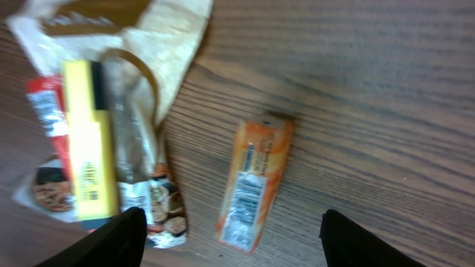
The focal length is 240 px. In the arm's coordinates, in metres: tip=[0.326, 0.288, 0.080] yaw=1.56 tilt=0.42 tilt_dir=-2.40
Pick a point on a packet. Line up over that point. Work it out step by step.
Packet: at (263, 136)
Where the gripper would land: (253, 191)
Gap right in the picture ≈ 0.004 m
Gap up in the picture ≈ 0.030 m
Picture right, in the arm's axes = (cos(yaw), sin(yaw)) = (cos(1.56), sin(1.56)) = (0.011, 1.000)
Picture up, in the arm's axes = (-sin(yaw), cos(yaw)) = (-1.000, 0.011)
Move = gap right · picture right + gap up · picture up = 0.004 · (0.011, 1.000) + 0.030 · (-1.000, 0.011) = (-0.030, 0.004) m
Target = tip + move = (0.326, 0.288) + (-0.030, 0.004) = (0.296, 0.292) m
Length of the move = √((-0.030)² + 0.004²) = 0.030 m
Already lined up (within 0.02 m)? 0.030 ≥ 0.02, so no
